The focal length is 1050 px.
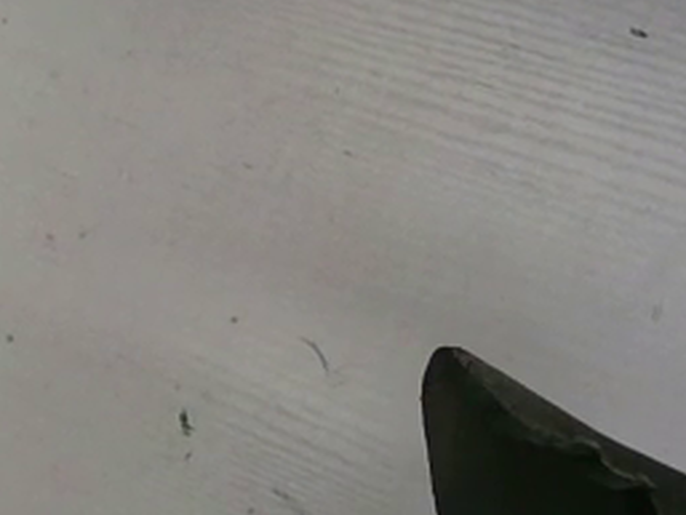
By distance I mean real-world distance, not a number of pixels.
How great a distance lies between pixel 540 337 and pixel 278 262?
7.5cm

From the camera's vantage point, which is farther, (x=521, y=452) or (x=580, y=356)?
(x=580, y=356)

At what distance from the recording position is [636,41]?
0.942 ft

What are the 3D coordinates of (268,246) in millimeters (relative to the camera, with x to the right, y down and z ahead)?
(-22, -3, 304)

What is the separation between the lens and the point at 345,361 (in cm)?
30.2

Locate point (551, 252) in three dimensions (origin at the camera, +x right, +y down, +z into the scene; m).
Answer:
(0.055, -0.001, 0.293)

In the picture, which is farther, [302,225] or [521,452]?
[302,225]

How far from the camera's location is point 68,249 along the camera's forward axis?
1.024 feet

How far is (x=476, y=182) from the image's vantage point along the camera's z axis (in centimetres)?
29.4

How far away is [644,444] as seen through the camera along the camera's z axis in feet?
0.959

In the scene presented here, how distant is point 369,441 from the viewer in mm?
302

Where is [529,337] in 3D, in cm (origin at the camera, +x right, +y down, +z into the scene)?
(5.0, 2.2, 29.5)

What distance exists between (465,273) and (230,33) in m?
0.096

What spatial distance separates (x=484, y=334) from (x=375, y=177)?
5.3cm

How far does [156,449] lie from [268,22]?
0.429 feet

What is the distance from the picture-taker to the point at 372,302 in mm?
300

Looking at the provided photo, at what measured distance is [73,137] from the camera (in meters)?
0.310

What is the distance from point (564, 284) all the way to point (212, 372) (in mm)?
102

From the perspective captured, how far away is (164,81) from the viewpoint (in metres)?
0.305

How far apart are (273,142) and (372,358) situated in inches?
2.67

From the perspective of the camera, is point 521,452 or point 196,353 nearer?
point 521,452
